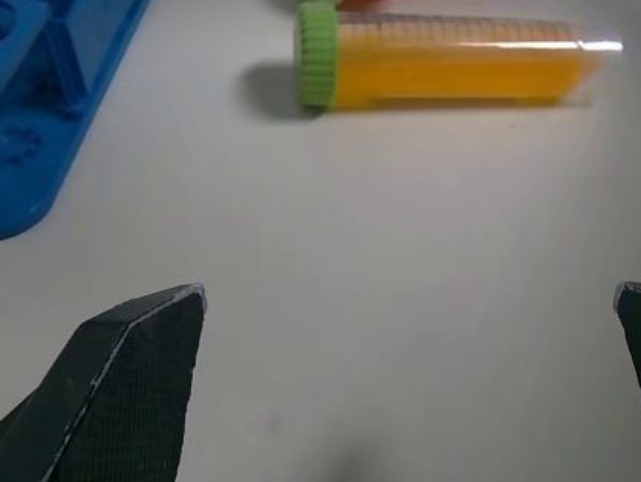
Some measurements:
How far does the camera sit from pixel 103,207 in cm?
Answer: roughly 19.2 cm
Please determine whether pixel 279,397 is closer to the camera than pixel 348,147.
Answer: yep
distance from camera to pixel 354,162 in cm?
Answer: roughly 20.8 cm
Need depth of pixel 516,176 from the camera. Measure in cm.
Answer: roughly 20.7 cm
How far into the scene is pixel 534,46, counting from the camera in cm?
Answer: roughly 21.0 cm
